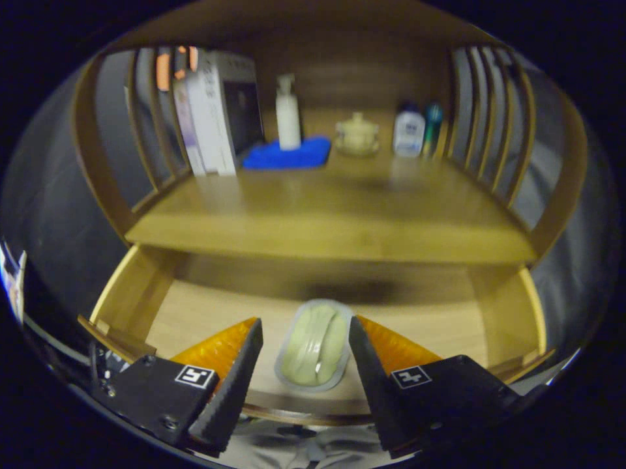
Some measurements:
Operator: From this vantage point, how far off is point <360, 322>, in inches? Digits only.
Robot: 5.1
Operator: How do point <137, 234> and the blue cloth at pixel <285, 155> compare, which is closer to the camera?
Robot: point <137, 234>
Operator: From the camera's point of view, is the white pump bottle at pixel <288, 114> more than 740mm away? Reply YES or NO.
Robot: NO
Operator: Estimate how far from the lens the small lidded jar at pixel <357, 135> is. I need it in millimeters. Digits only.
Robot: 334
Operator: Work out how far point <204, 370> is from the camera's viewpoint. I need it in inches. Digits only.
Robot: 2.5
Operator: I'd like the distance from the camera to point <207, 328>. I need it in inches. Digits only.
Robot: 8.9
